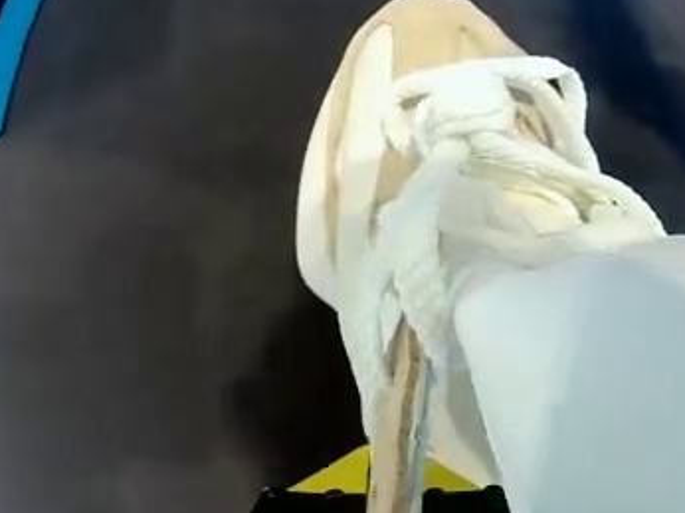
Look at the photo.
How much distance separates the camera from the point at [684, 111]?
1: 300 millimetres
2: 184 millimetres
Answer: 2
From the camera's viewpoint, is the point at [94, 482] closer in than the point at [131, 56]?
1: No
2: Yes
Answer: 2
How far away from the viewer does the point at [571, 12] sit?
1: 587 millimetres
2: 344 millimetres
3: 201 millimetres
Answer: 3
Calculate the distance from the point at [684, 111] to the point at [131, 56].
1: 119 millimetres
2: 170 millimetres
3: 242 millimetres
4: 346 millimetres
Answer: 4
